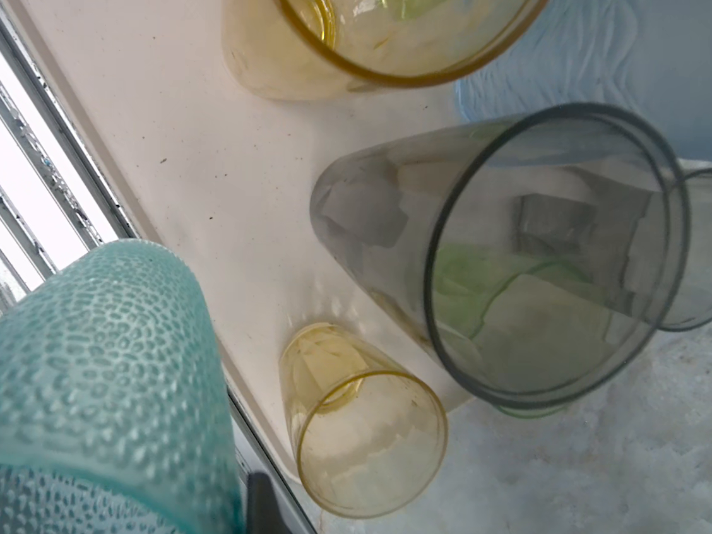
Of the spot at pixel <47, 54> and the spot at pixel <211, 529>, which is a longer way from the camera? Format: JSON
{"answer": "spot at pixel <47, 54>"}
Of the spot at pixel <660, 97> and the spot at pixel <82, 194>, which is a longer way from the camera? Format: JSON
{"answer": "spot at pixel <82, 194>"}
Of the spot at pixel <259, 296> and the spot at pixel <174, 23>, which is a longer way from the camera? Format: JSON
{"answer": "spot at pixel <259, 296>"}
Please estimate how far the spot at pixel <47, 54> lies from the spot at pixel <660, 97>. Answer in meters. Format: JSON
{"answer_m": 0.253}
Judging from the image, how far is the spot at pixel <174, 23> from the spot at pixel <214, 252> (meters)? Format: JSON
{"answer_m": 0.117}
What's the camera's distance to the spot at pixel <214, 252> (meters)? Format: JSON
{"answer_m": 0.236}
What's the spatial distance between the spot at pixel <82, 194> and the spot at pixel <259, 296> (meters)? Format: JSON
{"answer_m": 0.116}
